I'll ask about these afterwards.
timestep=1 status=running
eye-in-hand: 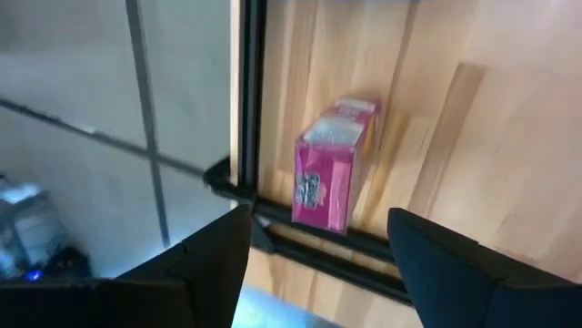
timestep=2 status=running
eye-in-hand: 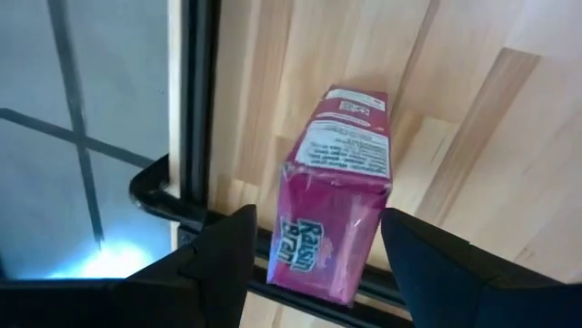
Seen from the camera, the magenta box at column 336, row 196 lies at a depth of ten centimetres.
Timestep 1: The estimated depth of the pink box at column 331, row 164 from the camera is nineteen centimetres.
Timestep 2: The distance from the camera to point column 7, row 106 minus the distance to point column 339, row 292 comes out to one hundred thirty-two centimetres.
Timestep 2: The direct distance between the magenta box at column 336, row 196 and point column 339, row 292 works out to four centimetres.
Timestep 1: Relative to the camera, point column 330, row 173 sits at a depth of nineteen centimetres.
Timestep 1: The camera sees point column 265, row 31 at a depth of thirty centimetres.
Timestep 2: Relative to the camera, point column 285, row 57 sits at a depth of twenty-one centimetres.
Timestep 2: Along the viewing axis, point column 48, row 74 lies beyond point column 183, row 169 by one hundred four centimetres.
